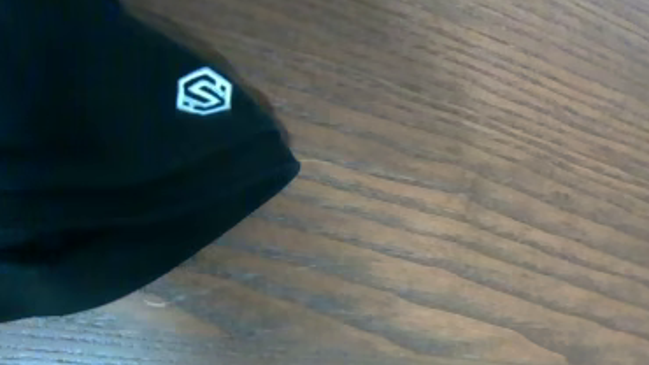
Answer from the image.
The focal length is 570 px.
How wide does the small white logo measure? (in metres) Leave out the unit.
0.017

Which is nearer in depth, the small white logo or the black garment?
black garment

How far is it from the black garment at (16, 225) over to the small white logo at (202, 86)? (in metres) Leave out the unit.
0.070

